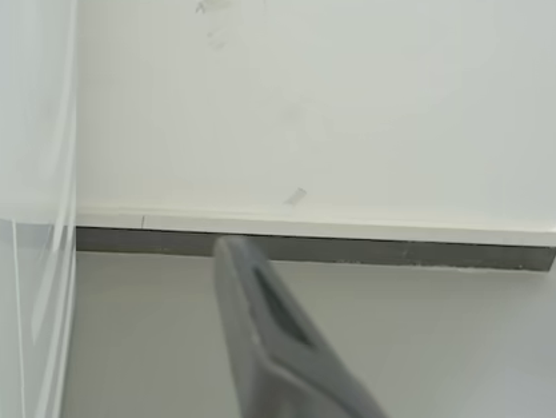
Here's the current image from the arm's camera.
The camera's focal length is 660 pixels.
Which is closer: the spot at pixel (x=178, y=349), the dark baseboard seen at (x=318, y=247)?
The spot at pixel (x=178, y=349)
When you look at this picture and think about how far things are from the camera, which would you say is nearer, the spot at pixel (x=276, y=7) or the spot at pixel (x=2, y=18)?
The spot at pixel (x=2, y=18)
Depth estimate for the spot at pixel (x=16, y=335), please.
31.8 cm
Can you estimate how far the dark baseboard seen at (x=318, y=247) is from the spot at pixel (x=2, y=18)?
79.7 cm
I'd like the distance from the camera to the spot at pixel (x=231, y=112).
90.4 cm
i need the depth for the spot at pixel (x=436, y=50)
90.2 cm
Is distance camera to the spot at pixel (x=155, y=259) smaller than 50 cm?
No
